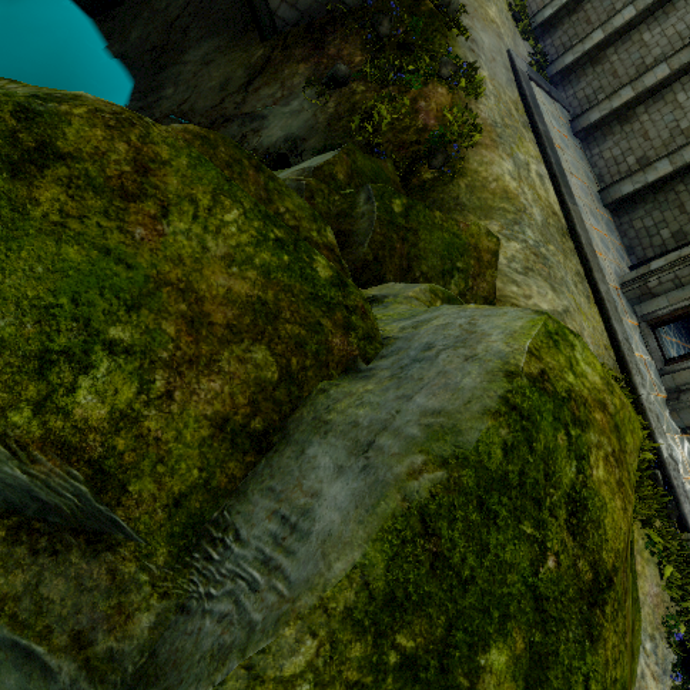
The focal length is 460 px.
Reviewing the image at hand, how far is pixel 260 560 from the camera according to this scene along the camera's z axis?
2.43 metres

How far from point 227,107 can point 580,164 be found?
12394 millimetres

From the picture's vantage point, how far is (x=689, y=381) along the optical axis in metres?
12.1

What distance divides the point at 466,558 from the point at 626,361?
11.2 m

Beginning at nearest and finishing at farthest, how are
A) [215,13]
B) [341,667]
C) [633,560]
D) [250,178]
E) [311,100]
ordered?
[341,667]
[633,560]
[250,178]
[311,100]
[215,13]

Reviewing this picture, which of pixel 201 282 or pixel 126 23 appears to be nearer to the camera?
pixel 201 282

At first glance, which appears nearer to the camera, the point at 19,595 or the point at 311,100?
the point at 19,595

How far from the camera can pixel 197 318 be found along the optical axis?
3.22 meters

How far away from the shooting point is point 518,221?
1138 centimetres

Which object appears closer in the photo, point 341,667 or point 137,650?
point 341,667

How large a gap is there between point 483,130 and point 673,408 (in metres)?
9.18

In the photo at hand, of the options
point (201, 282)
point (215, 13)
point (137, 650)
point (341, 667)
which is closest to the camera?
point (341, 667)

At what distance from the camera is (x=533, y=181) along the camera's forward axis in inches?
509

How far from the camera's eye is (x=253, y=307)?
11.4ft

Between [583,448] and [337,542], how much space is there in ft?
5.11

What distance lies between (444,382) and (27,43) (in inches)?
767

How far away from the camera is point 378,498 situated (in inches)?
92.6

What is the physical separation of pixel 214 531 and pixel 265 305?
1.60 meters

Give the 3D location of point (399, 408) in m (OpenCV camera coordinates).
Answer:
(0.34, 0.38, 2.79)

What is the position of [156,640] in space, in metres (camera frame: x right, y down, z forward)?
(-0.92, 1.44, 2.35)

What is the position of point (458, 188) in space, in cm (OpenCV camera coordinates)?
(293, -404, 1147)

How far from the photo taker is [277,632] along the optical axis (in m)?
2.09

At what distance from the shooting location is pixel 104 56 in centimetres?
1523
